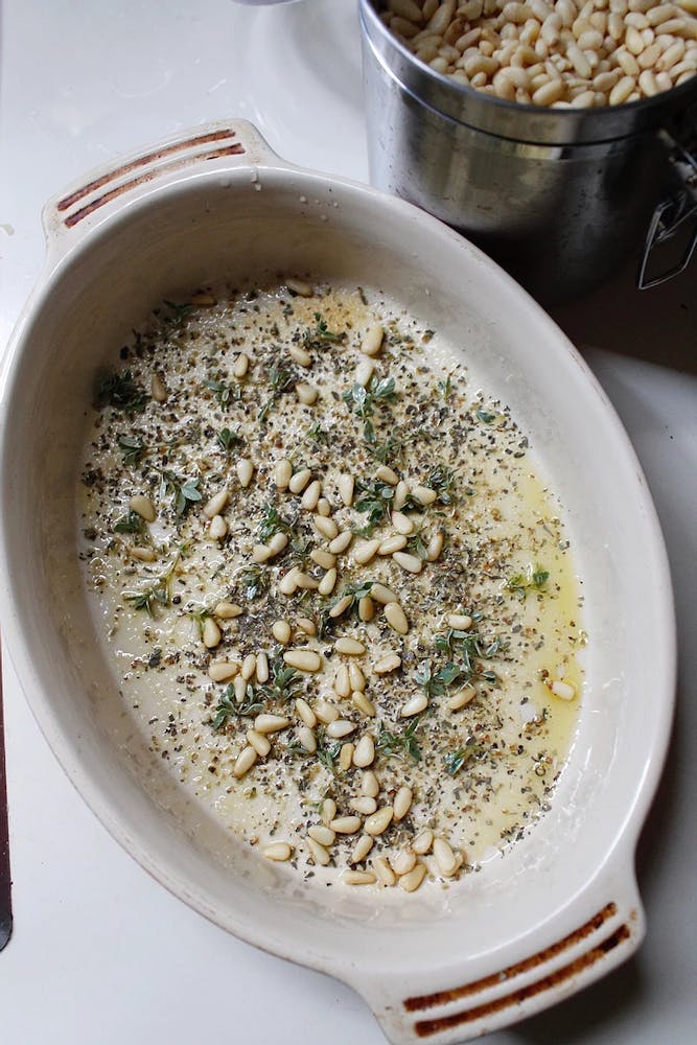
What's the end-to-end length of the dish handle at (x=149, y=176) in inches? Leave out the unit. 2.5
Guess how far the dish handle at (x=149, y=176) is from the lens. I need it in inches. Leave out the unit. 17.1
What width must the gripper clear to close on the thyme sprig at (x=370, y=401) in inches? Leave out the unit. 0.5
